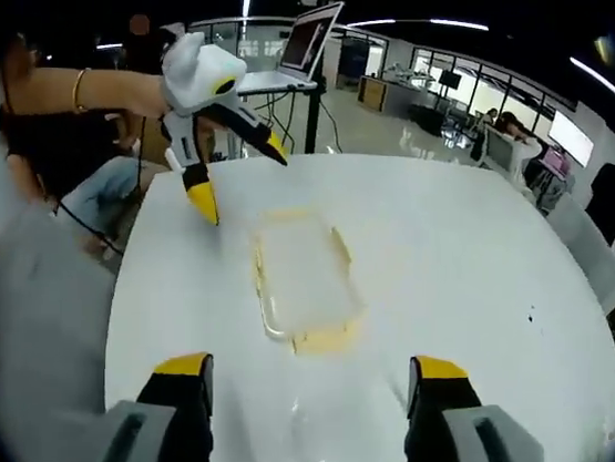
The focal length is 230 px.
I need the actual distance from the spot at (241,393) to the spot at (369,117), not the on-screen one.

170.0 in.

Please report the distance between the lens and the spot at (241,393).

6.5 in.

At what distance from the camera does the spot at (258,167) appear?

17.6 in.

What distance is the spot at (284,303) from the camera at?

9.4 in.

